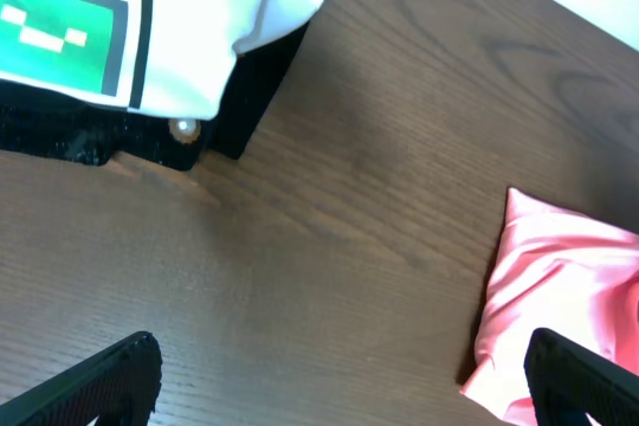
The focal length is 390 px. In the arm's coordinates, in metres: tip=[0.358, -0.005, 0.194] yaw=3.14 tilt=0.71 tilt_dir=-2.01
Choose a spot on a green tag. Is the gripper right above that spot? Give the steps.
Green tag: at (44, 40)
Spot straight below the gripper: (239, 304)
Gap right in the picture ≈ -0.112 m
Gap up in the picture ≈ 0.135 m
Picture right, in the arm's axes = (cos(yaw), sin(yaw)) = (cos(3.14), sin(3.14)) = (-1.000, 0.002)
Picture up, in the arm's axes = (-sin(yaw), cos(yaw)) = (-0.002, -1.000)
Move = gap right × picture right + gap up × picture up = -0.112 × (-1.000, 0.002) + 0.135 × (-0.002, -1.000) = (0.112, -0.135) m
Target = tip + move = (0.358, -0.005) + (0.112, -0.135) = (0.470, -0.140) m
Distance to move = √(0.112² + (-0.135)²) = 0.175 m
Lined up (within 0.02 m)? 0.175 ≥ 0.02, so no
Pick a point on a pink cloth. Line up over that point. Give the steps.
Pink cloth: at (591, 283)
Spot straight below the gripper: (239, 304)
Gap right in the picture ≈ 0.339 m
Gap up in the picture ≈ 0.017 m
Picture right, in the arm's axes = (cos(yaw), sin(yaw)) = (cos(3.14), sin(3.14)) = (-1.000, 0.002)
Picture up, in the arm's axes = (-sin(yaw), cos(yaw)) = (-0.002, -1.000)
Move = gap right × picture right + gap up × picture up = 0.339 × (-1.000, 0.002) + 0.017 × (-0.002, -1.000) = (-0.339, -0.016) m
Target = tip + move = (0.358, -0.005) + (-0.339, -0.016) = (0.019, -0.021) m
Distance to move = √((-0.339)² + (-0.016)²) = 0.339 m
Lined up to begin with (within 0.02 m)? 0.339 ≥ 0.02, so no
